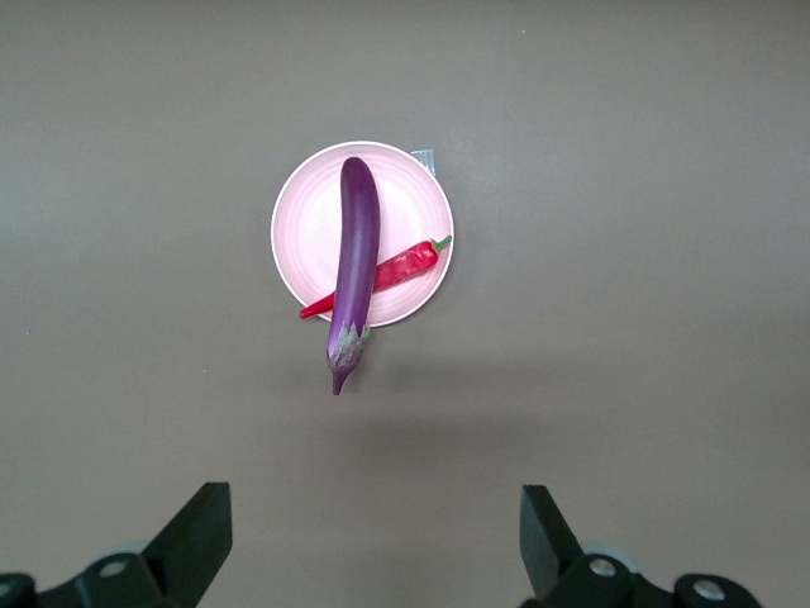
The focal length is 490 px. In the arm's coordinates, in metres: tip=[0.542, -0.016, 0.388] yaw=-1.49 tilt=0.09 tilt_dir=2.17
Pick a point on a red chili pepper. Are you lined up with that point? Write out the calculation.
Red chili pepper: pixel (418, 259)
Where the gripper would land: (426, 318)
Offset right in the picture ≈ -0.006 m
Offset up in the picture ≈ 0.069 m
Picture right, in the arm's axes = (cos(yaw), sin(yaw)) = (cos(-1.49), sin(-1.49)) = (0.081, -0.997)
Picture up, in the arm's axes = (-sin(yaw), cos(yaw)) = (0.997, 0.081)
Move = offset right * picture right + offset up * picture up = -0.006 * (0.081, -0.997) + 0.069 * (0.997, 0.081) = (0.068, 0.012) m
Target = tip + move = (0.542, -0.016) + (0.068, 0.012) = (0.610, -0.004) m
Distance to move = sqrt(0.068^2 + 0.012^2) = 0.069 m
Lined up (within 0.02 m)? 0.069 >= 0.02, so no
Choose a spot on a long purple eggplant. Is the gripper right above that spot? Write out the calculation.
Long purple eggplant: pixel (358, 190)
Where the gripper would land: (426, 318)
Offset right in the picture ≈ -0.065 m
Offset up in the picture ≈ 0.139 m
Picture right, in the arm's axes = (cos(yaw), sin(yaw)) = (cos(-1.49), sin(-1.49)) = (0.081, -0.997)
Picture up, in the arm's axes = (-sin(yaw), cos(yaw)) = (0.997, 0.081)
Move = offset right * picture right + offset up * picture up = -0.065 * (0.081, -0.997) + 0.139 * (0.997, 0.081) = (0.133, 0.076) m
Target = tip + move = (0.542, -0.016) + (0.133, 0.076) = (0.675, 0.060) m
Distance to move = sqrt(0.133^2 + 0.076^2) = 0.153 m
Lined up (within 0.02 m)? 0.153 >= 0.02, so no
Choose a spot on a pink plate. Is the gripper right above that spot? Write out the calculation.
Pink plate: pixel (414, 208)
Where the gripper would land: (426, 318)
Offset right in the picture ≈ -0.011 m
Offset up in the picture ≈ 0.122 m
Picture right, in the arm's axes = (cos(yaw), sin(yaw)) = (cos(-1.49), sin(-1.49)) = (0.081, -0.997)
Picture up, in the arm's axes = (-sin(yaw), cos(yaw)) = (0.997, 0.081)
Move = offset right * picture right + offset up * picture up = -0.011 * (0.081, -0.997) + 0.122 * (0.997, 0.081) = (0.121, 0.021) m
Target = tip + move = (0.542, -0.016) + (0.121, 0.021) = (0.663, 0.005) m
Distance to move = sqrt(0.121^2 + 0.021^2) = 0.123 m
Lined up (within 0.02 m)? 0.123 >= 0.02, so no
